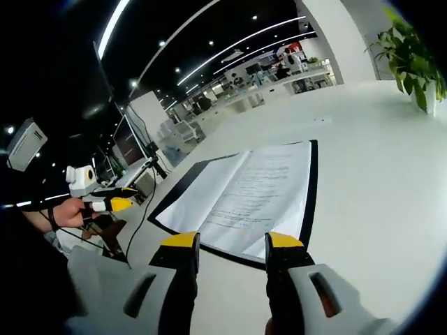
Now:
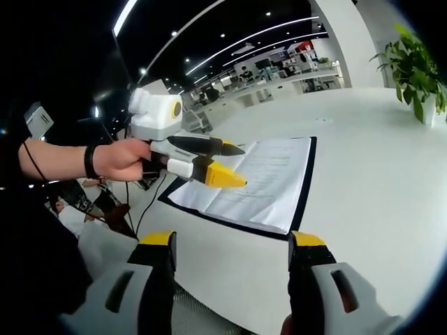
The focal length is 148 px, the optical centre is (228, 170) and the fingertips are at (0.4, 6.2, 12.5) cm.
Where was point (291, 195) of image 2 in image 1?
[294, 214]
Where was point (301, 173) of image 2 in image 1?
[304, 185]
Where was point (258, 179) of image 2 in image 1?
[252, 196]
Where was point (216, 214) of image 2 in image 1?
[205, 242]
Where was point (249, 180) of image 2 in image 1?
[243, 199]
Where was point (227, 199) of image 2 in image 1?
[217, 223]
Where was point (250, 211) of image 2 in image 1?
[244, 240]
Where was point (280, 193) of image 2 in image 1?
[280, 214]
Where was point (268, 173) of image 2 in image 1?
[264, 189]
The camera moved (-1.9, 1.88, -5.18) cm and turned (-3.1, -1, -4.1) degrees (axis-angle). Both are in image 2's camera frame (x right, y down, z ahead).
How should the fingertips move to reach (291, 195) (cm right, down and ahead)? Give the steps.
Match in image 1: (294, 214)
Lens distortion: too large to triangulate
Depth: about 24.2 cm
Right of the camera: about 11.1 cm
Down from the camera: about 4.3 cm
From the fingertips = (right, down, depth) - fingertips = (11.1, 4.3, 24.2) - (0.4, 6.2, 12.5) = (10.7, -1.9, 11.7) cm
Between the fingers? no
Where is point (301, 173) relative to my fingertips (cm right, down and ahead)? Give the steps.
Match in image 1: (304, 185)
Lens distortion: too large to triangulate
Depth: about 28.0 cm
Right of the camera: about 15.0 cm
Down from the camera: about 0.5 cm
From the fingertips = (right, down, depth) - fingertips = (15.0, 0.5, 28.0) - (0.4, 6.2, 12.5) = (14.6, -5.7, 15.5) cm
Between the fingers? no
